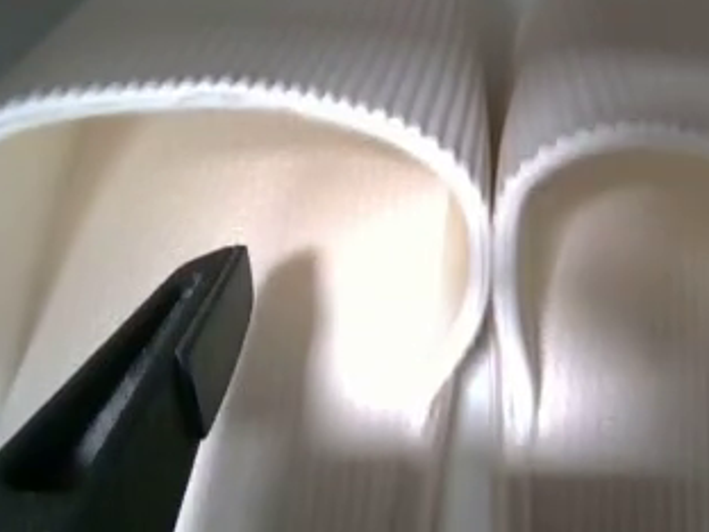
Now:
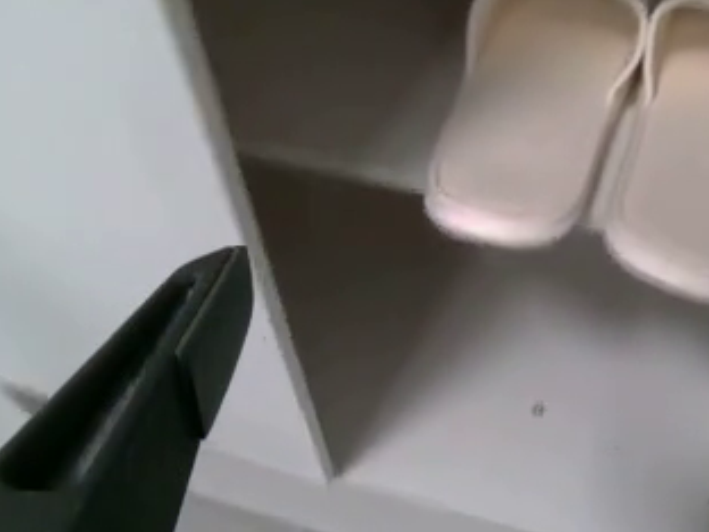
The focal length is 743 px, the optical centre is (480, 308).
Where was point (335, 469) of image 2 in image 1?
out of view
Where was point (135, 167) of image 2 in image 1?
out of view
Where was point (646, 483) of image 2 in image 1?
out of view
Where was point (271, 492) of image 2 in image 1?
out of view
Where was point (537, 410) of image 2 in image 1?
out of view
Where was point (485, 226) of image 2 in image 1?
out of view
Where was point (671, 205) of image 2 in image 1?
out of view
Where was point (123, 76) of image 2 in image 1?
out of view
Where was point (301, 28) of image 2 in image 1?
out of view
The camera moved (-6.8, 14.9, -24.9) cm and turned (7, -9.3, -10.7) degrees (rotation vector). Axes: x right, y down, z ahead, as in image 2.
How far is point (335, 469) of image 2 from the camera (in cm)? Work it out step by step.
Match in image 1: out of view, so can't triangulate
Depth by eye ≈ 51.6 cm
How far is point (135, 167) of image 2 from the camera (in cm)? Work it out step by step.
Match in image 1: out of view, so can't triangulate
Depth by eye ≈ 29.7 cm
